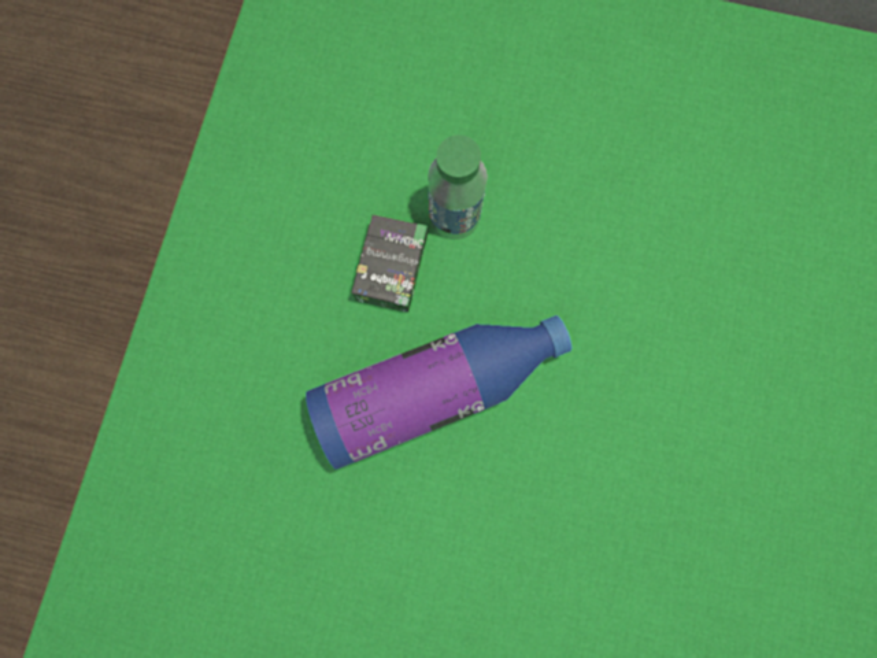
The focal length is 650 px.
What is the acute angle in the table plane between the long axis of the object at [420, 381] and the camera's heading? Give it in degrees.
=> 69 deg
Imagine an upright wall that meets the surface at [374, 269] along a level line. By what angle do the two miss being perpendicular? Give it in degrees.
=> 0 deg
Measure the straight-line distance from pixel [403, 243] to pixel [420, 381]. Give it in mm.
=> 118mm
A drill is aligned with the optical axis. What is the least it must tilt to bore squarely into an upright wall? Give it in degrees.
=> 79 deg
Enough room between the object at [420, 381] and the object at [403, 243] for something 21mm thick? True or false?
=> true
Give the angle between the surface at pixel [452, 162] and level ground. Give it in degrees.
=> 0 deg
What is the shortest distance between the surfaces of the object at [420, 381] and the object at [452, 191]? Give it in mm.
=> 79mm
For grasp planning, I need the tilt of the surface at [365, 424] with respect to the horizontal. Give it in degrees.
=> 20 deg
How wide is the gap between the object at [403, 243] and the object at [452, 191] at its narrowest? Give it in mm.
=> 8mm
